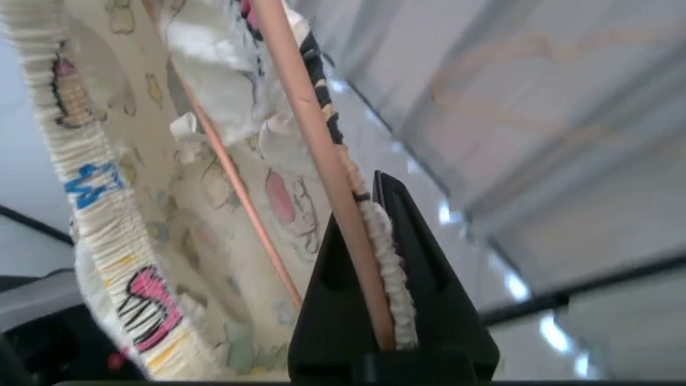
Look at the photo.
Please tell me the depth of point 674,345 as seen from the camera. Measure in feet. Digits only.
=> 3.7
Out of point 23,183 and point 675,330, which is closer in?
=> point 23,183
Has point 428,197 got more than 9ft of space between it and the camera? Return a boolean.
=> false
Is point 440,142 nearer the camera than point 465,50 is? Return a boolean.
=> false
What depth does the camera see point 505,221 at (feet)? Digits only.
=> 4.2
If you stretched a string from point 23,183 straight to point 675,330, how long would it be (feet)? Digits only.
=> 6.7
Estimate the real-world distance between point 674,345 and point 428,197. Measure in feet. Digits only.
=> 3.1
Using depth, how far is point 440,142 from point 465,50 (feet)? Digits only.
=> 1.3
